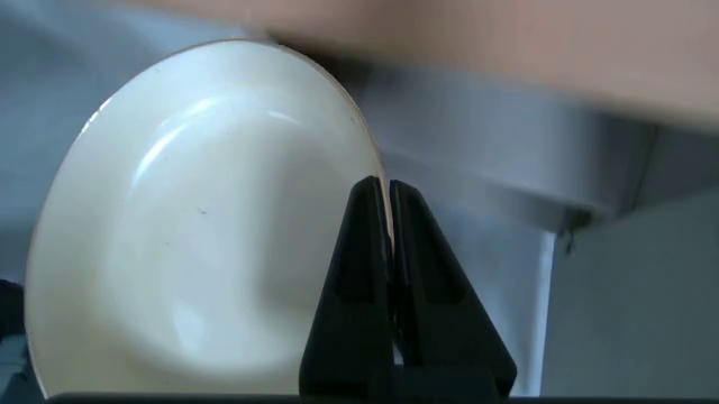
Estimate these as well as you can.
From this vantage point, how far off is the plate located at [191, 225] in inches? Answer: 6.5 inches.
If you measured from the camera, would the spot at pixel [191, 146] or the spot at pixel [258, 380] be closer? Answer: The spot at pixel [258, 380].
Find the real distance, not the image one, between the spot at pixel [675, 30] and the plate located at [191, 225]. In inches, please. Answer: 9.2 inches.
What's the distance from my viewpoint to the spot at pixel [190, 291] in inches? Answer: 6.2 inches.
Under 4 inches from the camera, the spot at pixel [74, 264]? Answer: No.
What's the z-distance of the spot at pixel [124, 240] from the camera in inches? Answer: 6.5 inches.
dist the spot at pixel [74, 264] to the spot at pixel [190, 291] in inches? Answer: 1.9 inches.
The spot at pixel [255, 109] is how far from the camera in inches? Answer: 6.3 inches.
